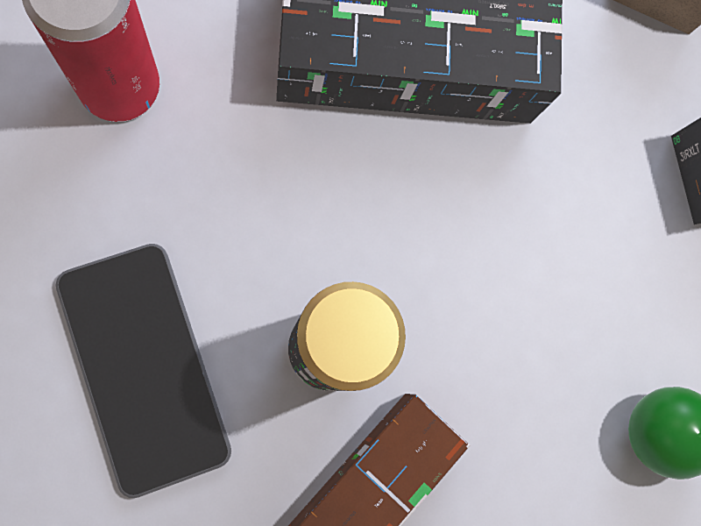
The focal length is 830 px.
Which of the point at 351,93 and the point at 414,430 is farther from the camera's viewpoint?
the point at 351,93

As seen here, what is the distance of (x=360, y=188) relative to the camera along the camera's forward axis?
1.799 ft

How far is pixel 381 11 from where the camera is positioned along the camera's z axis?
505 millimetres

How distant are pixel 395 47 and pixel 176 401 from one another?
0.254 metres

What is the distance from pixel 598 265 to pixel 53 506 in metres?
0.380

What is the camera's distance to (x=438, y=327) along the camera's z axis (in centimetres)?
54.0

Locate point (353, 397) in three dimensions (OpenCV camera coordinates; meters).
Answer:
(0.002, 0.086, 0.527)

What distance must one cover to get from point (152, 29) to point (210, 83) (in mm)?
53

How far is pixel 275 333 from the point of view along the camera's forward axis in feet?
1.732

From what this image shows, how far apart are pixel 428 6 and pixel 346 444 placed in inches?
10.88

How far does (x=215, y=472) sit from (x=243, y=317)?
9.7cm

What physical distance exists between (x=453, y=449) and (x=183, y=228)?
0.218 metres

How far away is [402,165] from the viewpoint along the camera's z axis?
21.81 inches

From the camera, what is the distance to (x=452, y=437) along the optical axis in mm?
492

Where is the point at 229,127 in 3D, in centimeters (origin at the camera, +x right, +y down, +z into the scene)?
(-8.0, -8.9, 54.5)

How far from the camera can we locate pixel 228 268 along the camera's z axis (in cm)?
53.1

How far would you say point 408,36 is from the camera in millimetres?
505

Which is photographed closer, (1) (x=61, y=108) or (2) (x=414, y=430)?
(2) (x=414, y=430)

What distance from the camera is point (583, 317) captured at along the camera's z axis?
1.810 feet

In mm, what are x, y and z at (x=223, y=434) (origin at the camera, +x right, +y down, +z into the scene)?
(-78, 105, 507)
